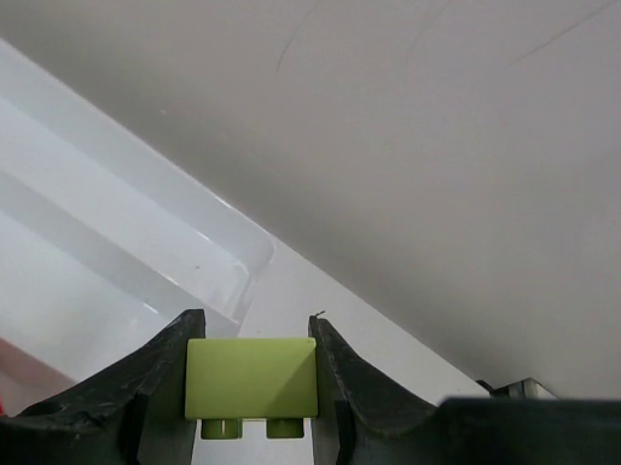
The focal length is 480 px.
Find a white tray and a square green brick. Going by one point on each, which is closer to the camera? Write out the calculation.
White tray: pixel (47, 237), depth ≈ 27.4 cm
Square green brick: pixel (238, 378), depth ≈ 11.5 cm
Compare the depths: 11.5 < 27.4
Closer: square green brick
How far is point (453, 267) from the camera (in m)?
0.419
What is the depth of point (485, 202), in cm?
37.1
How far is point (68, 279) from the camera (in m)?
0.269
